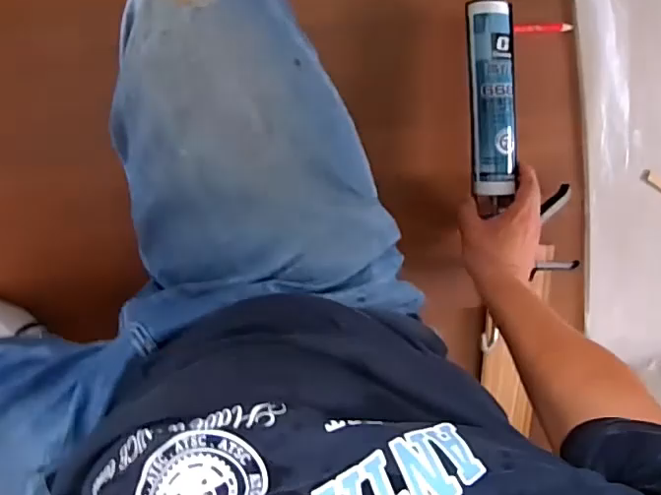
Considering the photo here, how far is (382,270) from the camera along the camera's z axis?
0.539 m

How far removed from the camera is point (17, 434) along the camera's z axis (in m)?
0.399

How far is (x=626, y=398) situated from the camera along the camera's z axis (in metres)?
0.441

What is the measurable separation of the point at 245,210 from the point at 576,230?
51.6 cm

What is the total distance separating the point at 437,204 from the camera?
0.752 m

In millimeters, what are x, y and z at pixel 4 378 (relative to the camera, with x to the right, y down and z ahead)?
(-248, 104, 414)

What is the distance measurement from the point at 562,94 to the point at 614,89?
82 mm

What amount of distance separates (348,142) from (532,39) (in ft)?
1.150

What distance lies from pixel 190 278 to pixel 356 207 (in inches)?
6.39

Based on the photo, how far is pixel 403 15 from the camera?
662mm

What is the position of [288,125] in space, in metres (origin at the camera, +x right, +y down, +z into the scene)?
(-0.034, -0.097, 0.485)

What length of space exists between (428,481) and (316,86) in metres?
0.368

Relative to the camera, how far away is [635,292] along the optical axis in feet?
2.793

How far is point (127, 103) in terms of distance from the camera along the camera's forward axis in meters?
0.517

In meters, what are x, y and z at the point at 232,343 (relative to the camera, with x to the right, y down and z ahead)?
(-0.065, 0.065, 0.405)

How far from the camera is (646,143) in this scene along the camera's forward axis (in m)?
0.792

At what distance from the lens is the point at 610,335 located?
865 millimetres
